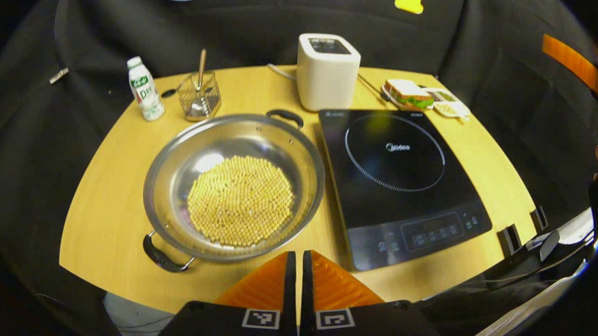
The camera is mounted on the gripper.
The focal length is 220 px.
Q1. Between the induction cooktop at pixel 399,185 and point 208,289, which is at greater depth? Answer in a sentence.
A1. Between the induction cooktop at pixel 399,185 and point 208,289, the more distant from the lens is the induction cooktop at pixel 399,185.

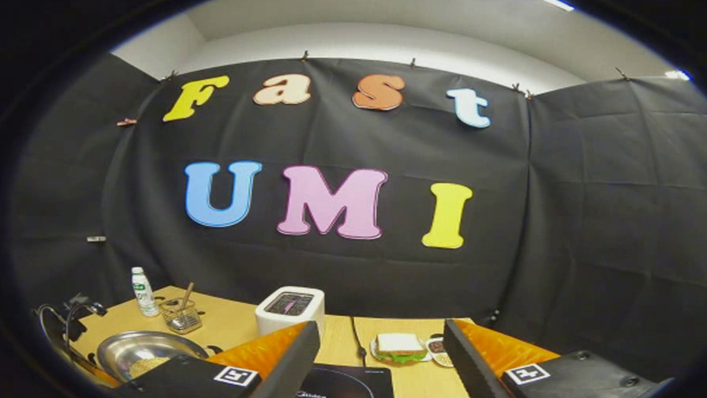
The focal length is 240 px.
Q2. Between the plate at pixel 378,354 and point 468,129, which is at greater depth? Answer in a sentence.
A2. Between the plate at pixel 378,354 and point 468,129, the more distant from the lens is point 468,129.

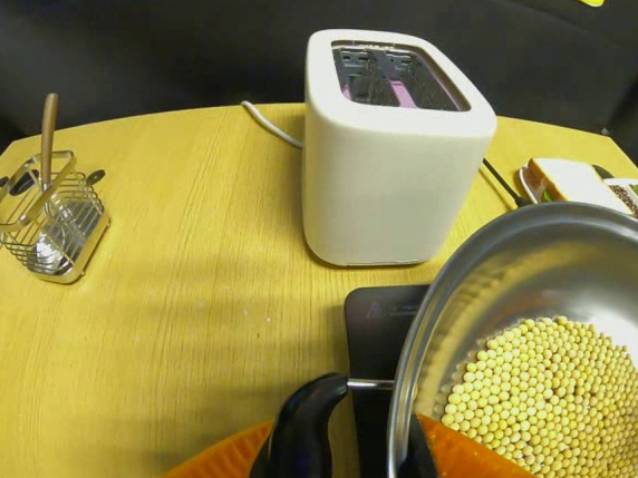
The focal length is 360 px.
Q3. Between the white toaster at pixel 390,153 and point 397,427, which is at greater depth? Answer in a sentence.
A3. Between the white toaster at pixel 390,153 and point 397,427, the more distant from the lens is the white toaster at pixel 390,153.

